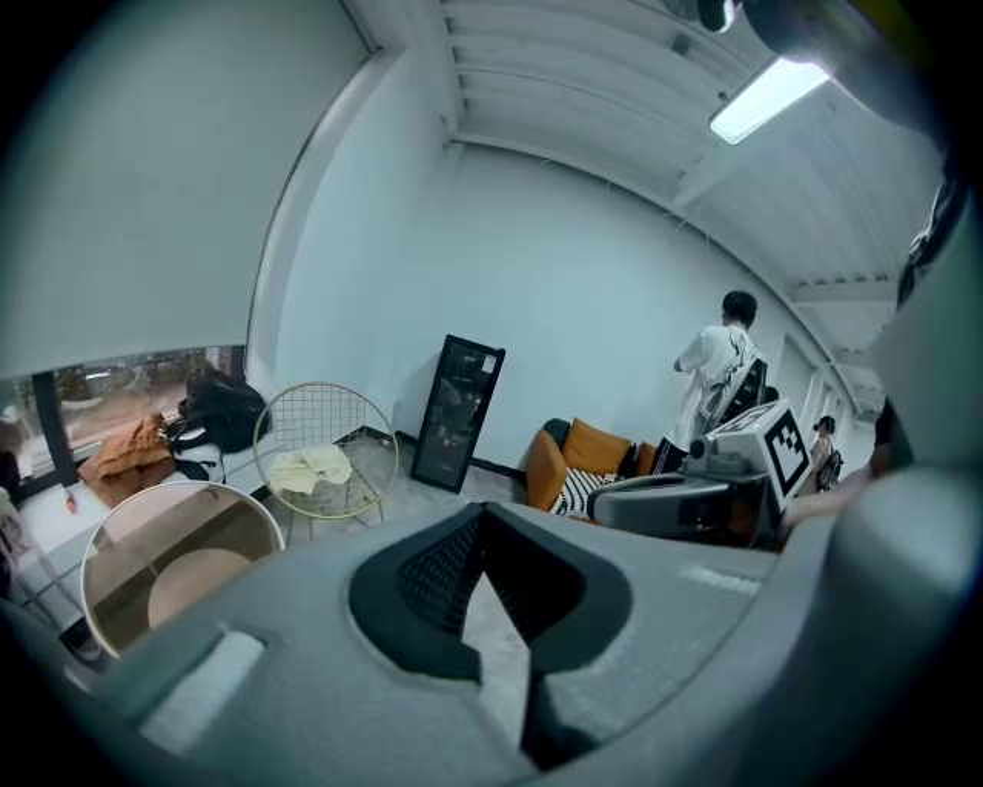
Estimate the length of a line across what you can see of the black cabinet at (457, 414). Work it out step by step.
Real size: about 38.7 cm
Edges: (425, 405), (483, 422)
Apparent size = sqrt((483 - 425)^2 + (422 - 405)^2) = 60 px
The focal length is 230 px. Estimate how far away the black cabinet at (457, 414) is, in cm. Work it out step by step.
Depth = focal length * real size / apparent size = 230 * 38.7 / 60 = 148.3 cm
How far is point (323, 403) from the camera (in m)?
1.255
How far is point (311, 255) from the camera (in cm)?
82.4
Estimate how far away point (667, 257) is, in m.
1.555
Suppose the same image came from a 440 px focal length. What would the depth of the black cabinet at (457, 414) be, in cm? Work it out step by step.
Depth = focal length * real size / apparent size = 440 * 38.7 / 60 = 283.8 cm
